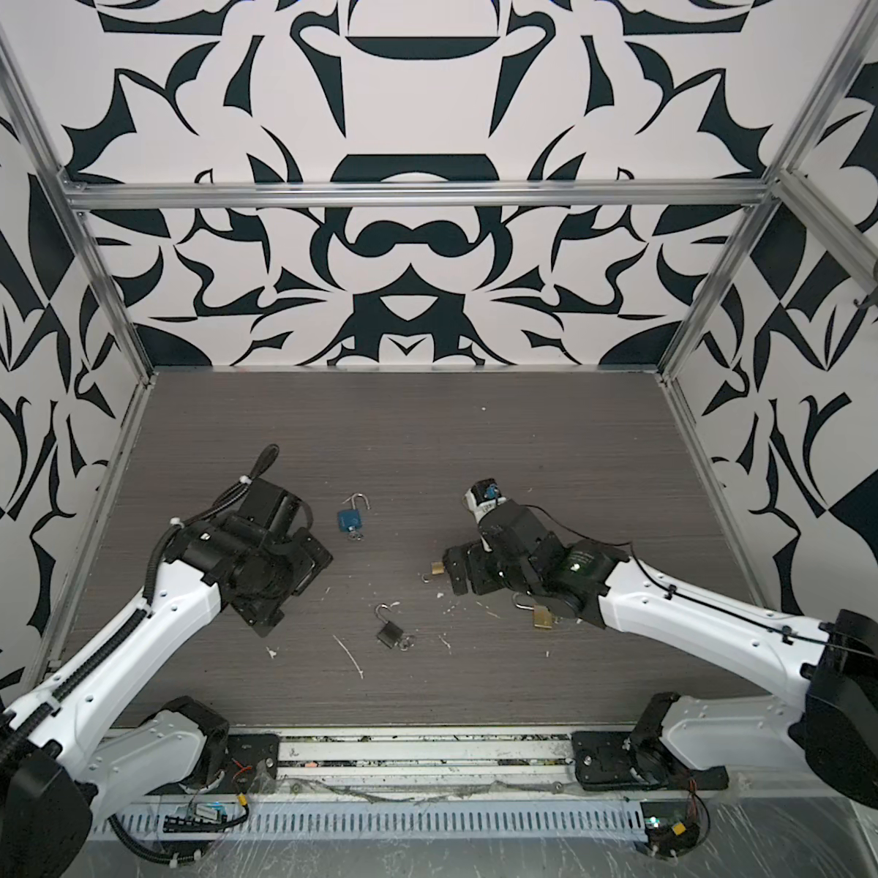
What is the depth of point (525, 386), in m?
1.24
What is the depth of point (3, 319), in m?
0.83
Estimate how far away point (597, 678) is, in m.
0.84
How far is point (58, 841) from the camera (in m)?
0.42
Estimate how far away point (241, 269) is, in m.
1.09
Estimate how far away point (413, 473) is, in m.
1.07
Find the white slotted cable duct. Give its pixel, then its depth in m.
(141, 824), 0.713 m
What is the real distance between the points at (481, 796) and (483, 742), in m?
0.07
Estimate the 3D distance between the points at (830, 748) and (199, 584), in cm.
54.0
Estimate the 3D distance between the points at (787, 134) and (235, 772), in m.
1.26
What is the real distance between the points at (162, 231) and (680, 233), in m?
0.96
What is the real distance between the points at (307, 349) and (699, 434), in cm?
87.5
